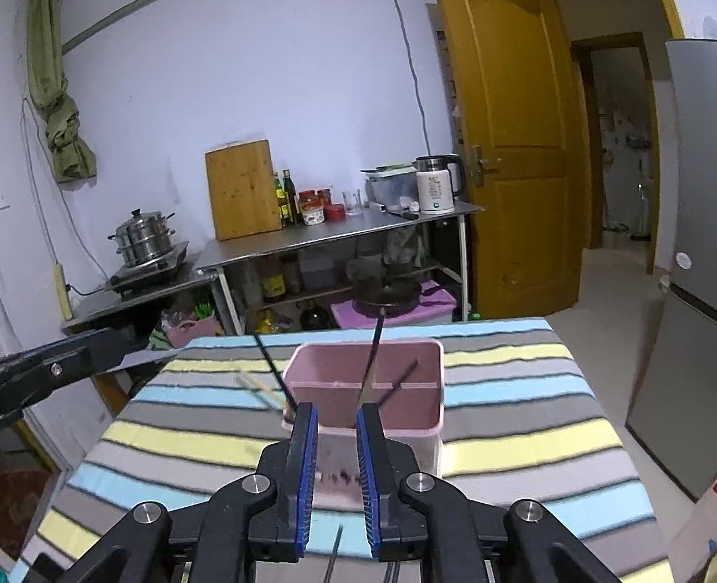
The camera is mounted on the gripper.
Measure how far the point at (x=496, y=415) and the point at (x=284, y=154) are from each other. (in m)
Close to 1.54m.

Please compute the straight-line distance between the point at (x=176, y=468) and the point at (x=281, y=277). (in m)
About 1.30m apart.

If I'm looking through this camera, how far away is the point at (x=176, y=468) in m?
The point at (x=176, y=468) sits about 0.38m away.

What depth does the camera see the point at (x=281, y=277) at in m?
The point at (x=281, y=277) sits about 1.64m away.

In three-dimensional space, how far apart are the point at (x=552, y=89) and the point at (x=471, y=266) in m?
Best guess: 1.09m.

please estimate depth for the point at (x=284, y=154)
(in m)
1.60m or so.

